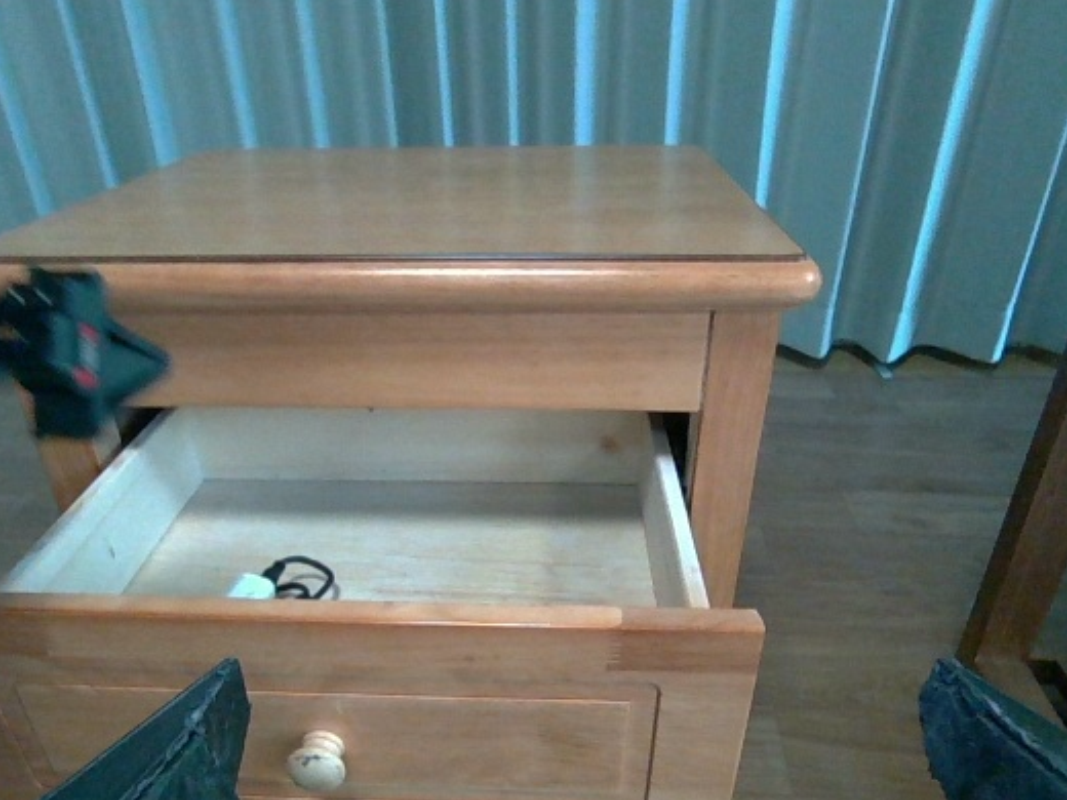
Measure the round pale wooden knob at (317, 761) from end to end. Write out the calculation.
True size ≈ 2.5 cm
Opposite edges: (317, 731), (317, 790)
Apparent size = 790 - 731 = 59 px
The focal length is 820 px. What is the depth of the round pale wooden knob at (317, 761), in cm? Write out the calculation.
Distance from the camera = focal length × true size / apparent size = 820 × 2.5 / 59 = 34.7 cm
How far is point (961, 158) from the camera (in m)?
1.319
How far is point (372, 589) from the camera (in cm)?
51.2
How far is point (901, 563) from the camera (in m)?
1.002
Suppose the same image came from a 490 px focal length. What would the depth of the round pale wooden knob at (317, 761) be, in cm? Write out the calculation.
Distance from the camera = focal length × true size / apparent size = 490 × 2.5 / 59 = 20.8 cm
